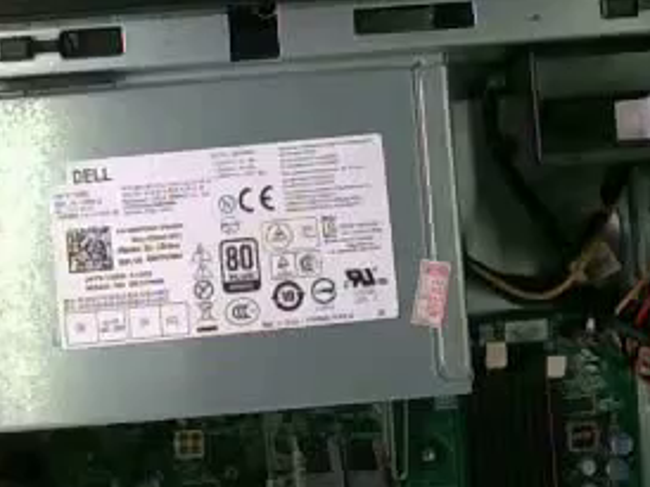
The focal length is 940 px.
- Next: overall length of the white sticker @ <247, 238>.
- 77 millimetres.
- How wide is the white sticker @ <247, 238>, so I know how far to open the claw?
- 42 millimetres.
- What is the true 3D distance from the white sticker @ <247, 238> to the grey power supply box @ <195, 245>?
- 12 millimetres.
